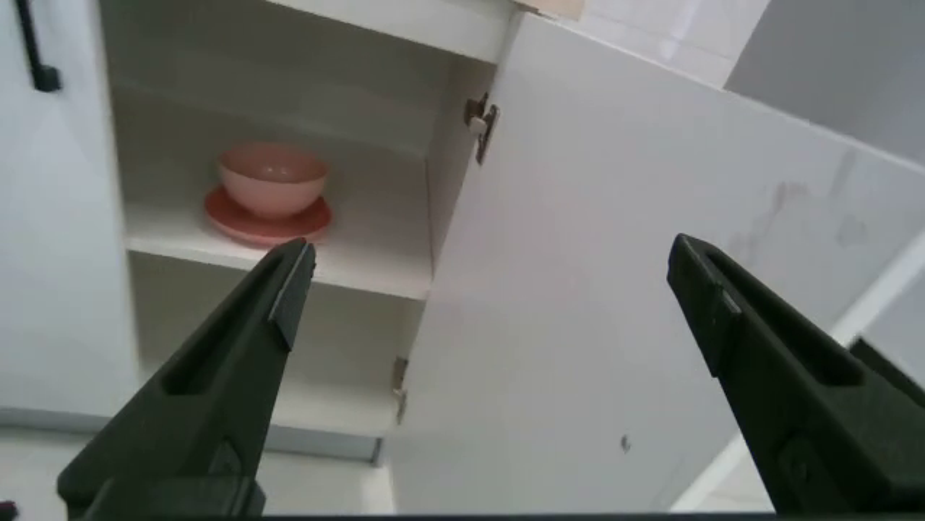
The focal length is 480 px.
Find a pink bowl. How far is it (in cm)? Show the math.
Location: (270, 196)
Endpoints: (223, 180), (324, 180)
Apparent size = 324 - 223 = 101 px
Physical size ≈ 12.2 cm
Depth = focal length * physical size / apparent size = 480 * 12.2 / 101 = 58.0 cm
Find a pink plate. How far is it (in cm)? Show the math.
Location: (262, 232)
Endpoints: (207, 213), (328, 225)
Apparent size = sqrt((328 - 207)^2 + (225 - 213)^2) = 122 px
Physical size ≈ 14.5 cm
Depth = focal length * physical size / apparent size = 480 * 14.5 / 122 = 57.0 cm
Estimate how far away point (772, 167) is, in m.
0.191
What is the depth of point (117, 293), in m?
0.557
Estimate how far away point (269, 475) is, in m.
0.747
